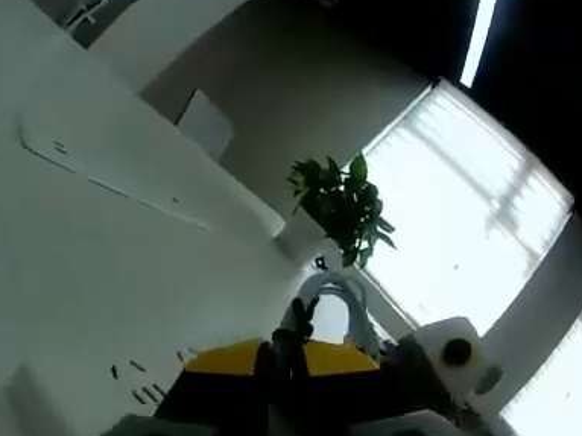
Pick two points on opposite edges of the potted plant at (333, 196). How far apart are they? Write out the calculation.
Real size ≈ 25.7 cm
Edges: (330, 158), (338, 249)
Size in the image = √((338 - 330)² + (249 - 158)²) = 91 px
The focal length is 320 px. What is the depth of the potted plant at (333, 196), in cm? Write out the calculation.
Depth = focal length · real size / size in the image = 320 · 25.7 / 91 = 90.4 cm
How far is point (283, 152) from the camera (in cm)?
262.9
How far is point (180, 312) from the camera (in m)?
0.22
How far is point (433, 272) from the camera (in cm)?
211.8
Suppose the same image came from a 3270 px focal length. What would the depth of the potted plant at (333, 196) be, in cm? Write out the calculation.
Depth = focal length · real size / size in the image = 3270 · 25.7 / 91 = 923.5 cm
